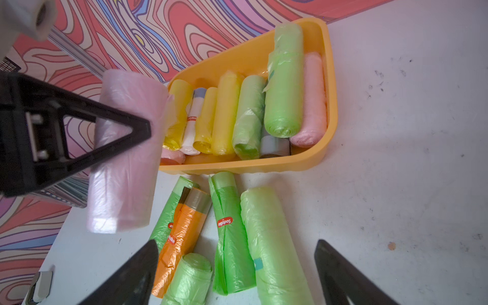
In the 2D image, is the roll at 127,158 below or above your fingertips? above
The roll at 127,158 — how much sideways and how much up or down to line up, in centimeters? left by 9.3 cm, up by 1.8 cm
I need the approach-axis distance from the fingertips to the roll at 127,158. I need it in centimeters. ~6.5 cm
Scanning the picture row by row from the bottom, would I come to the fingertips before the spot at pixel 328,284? no
